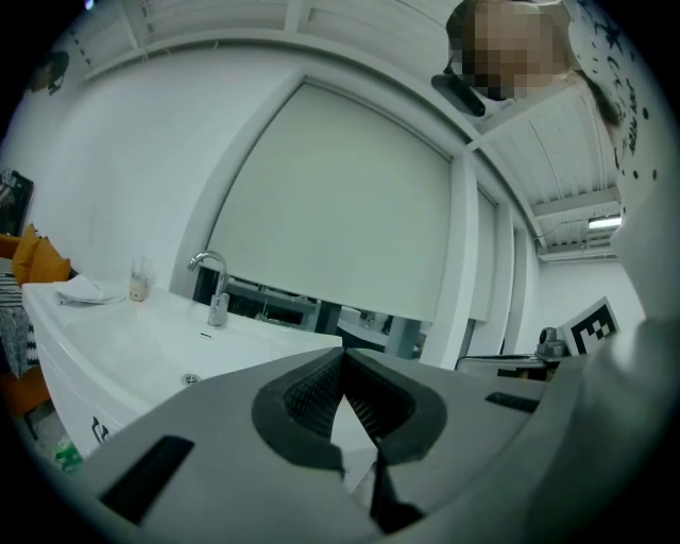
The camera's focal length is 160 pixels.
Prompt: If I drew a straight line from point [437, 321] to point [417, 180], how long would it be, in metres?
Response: Approximately 1.106m.

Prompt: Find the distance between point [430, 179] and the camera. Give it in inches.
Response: About 45.2in from the camera.

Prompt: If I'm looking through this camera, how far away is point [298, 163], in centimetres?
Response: Looks like 81.6cm.

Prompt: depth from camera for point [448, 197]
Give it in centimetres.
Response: It's 121.6cm away.

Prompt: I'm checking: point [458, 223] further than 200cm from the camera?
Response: no

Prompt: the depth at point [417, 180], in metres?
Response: It's roughly 1.093m from the lens.

